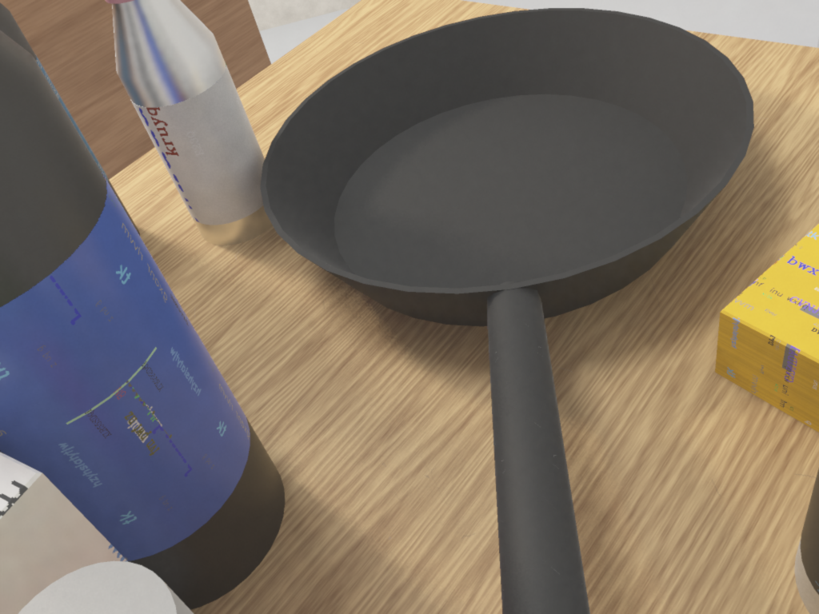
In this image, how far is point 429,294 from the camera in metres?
0.316

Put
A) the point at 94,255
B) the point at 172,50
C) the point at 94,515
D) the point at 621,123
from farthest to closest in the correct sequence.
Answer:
the point at 621,123
the point at 172,50
the point at 94,515
the point at 94,255

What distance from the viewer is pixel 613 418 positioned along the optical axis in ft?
1.006

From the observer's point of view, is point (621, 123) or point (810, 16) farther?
point (810, 16)

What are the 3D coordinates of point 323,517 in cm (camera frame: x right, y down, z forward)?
(-3.3, 8.1, 30.3)

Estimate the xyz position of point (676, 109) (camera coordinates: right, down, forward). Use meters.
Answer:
(0.141, -0.105, 0.415)

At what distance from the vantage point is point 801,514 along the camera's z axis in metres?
0.264

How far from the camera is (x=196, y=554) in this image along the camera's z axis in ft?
0.883

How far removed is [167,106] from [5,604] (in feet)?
0.840

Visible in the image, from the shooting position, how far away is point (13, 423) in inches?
8.21

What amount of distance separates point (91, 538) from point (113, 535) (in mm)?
43

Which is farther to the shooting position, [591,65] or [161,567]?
[591,65]

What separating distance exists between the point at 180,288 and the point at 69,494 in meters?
0.204

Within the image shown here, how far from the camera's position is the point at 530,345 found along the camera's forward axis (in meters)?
0.275

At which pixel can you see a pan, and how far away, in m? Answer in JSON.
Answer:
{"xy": [511, 199], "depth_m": 0.410}

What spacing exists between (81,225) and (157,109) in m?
0.203

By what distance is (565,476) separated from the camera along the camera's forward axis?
0.230 meters

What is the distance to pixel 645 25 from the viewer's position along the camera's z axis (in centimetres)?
43.0
